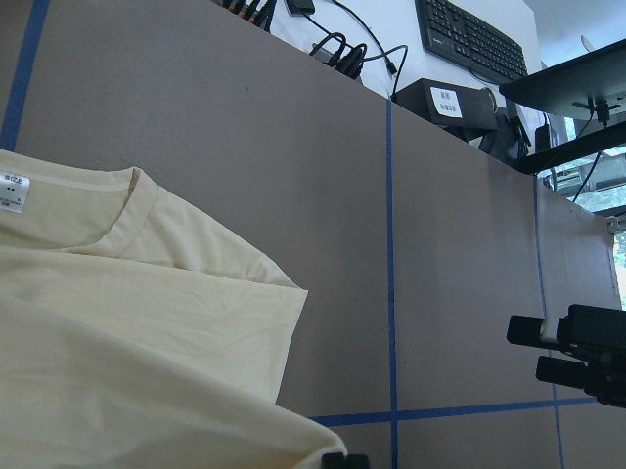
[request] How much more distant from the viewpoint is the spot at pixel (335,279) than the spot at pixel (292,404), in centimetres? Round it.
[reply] 7
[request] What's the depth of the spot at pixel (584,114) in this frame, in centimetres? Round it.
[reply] 94
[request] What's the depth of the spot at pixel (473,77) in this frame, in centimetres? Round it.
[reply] 102
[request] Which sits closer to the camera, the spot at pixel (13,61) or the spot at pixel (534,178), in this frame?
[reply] spot at pixel (13,61)
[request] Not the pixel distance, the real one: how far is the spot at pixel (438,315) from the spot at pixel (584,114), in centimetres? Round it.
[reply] 64
